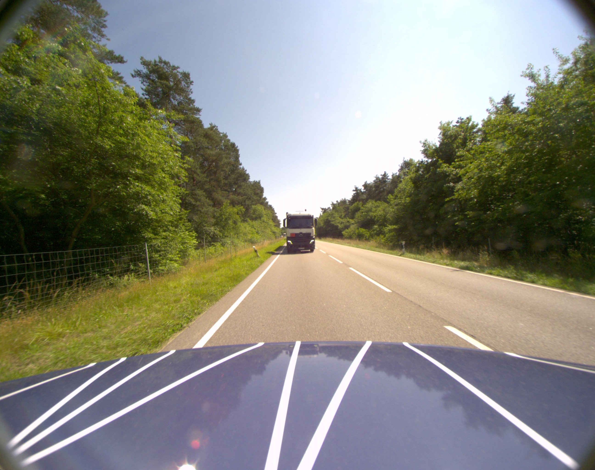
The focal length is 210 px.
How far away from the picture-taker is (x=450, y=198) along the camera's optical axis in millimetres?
17152

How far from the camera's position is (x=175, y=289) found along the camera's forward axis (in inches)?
262

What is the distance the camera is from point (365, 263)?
11214 mm

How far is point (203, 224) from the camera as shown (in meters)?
24.2

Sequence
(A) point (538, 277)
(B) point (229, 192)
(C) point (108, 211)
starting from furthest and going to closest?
(B) point (229, 192)
(C) point (108, 211)
(A) point (538, 277)

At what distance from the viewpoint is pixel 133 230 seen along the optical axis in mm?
10616

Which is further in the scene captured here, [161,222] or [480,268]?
[161,222]

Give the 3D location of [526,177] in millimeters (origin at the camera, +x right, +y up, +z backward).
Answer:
(13264, 3494, -12172)

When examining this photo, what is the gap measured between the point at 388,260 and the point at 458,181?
11.0m

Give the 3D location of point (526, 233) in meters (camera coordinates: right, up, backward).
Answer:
(13.70, 0.22, -12.56)

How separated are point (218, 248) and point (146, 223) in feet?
49.0

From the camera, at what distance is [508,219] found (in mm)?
11137

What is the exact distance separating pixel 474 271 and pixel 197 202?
22802mm

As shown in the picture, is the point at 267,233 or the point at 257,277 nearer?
the point at 257,277

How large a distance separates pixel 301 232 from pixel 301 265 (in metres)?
7.85

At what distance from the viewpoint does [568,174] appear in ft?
30.4

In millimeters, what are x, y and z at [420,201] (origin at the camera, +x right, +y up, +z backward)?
(11972, 3500, -20453)

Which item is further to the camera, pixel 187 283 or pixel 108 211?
pixel 108 211

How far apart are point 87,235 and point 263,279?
28.0 feet

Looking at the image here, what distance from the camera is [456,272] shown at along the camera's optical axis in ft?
27.0

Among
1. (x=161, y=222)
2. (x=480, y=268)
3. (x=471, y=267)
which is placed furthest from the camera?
(x=161, y=222)

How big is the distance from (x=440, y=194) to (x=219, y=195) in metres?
23.1

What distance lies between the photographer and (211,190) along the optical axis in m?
27.1
